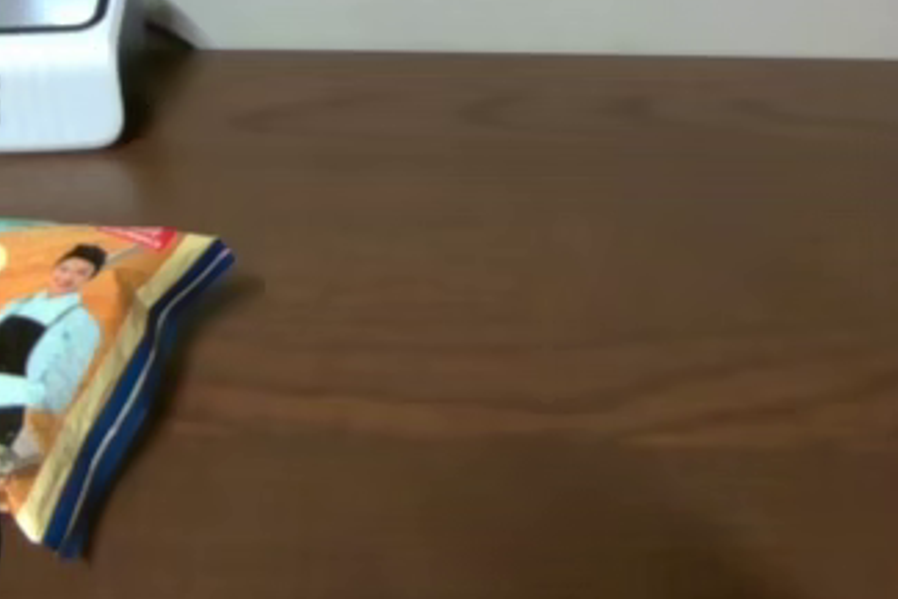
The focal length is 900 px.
Q: To push the white barcode scanner off the farther of the photo's left and right edges, which side of it do I poke, left or right?
A: Left.
Q: Would the white barcode scanner appear on the right or left if this photo were shown unmirrored?
A: Left.
